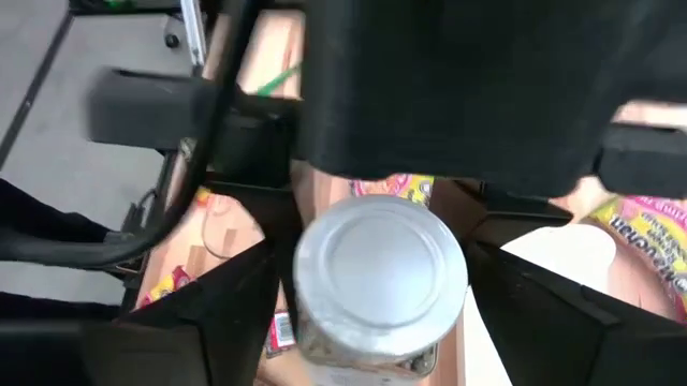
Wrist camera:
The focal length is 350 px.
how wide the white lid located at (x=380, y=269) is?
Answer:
4.4 cm
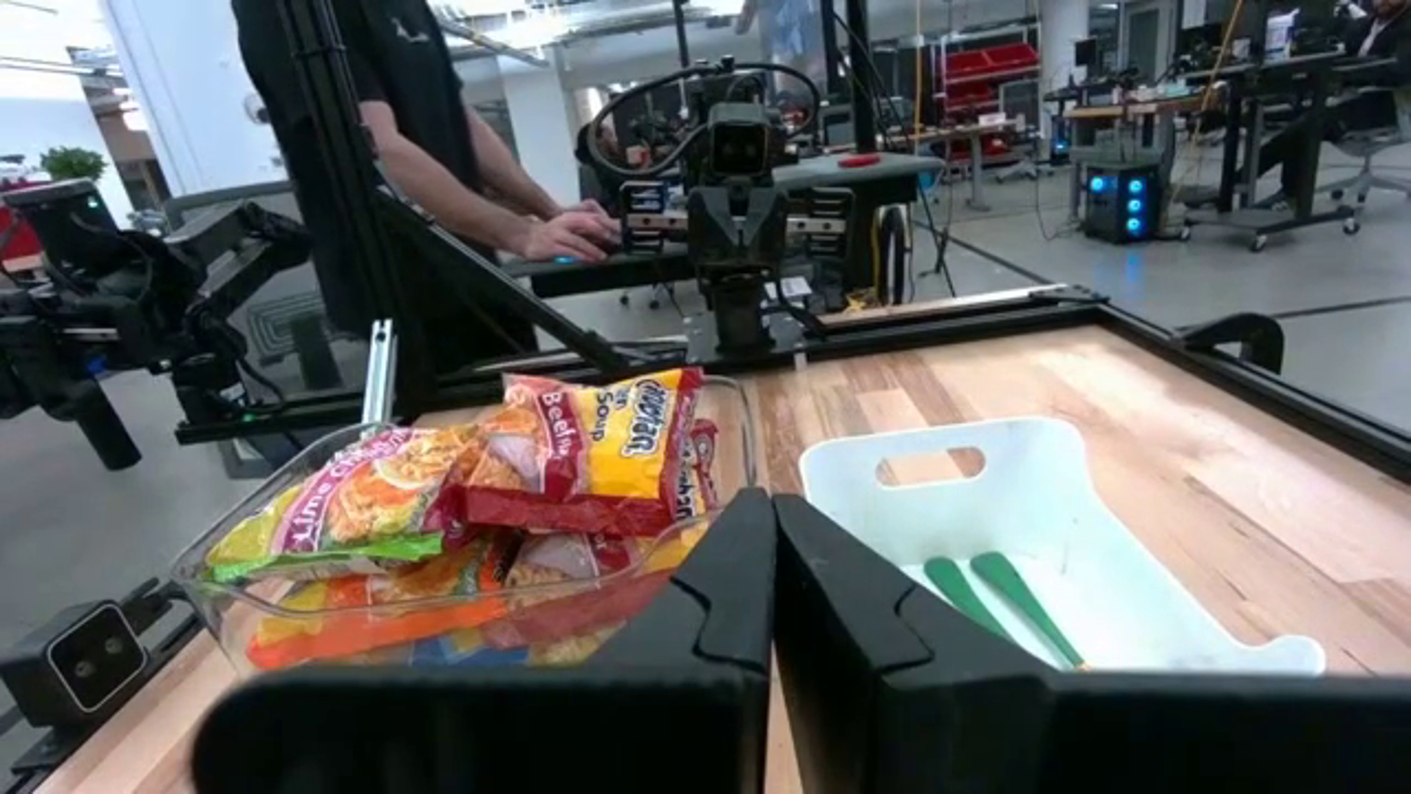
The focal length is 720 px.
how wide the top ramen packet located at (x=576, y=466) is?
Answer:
9.7 cm
